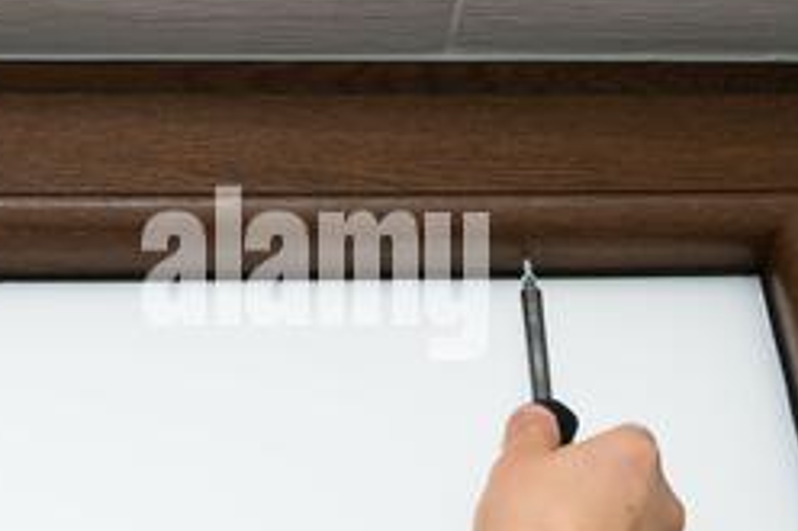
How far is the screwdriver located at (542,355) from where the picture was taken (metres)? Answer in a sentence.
In camera coordinates, the screwdriver located at (542,355) has a depth of 1.23 meters.
